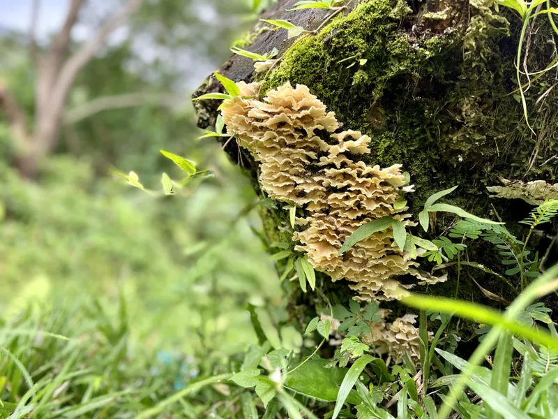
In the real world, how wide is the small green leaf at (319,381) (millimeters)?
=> 38 millimeters
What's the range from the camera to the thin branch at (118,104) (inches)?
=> 119.2 inches
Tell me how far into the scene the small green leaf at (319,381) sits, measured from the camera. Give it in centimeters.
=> 39.3 centimeters
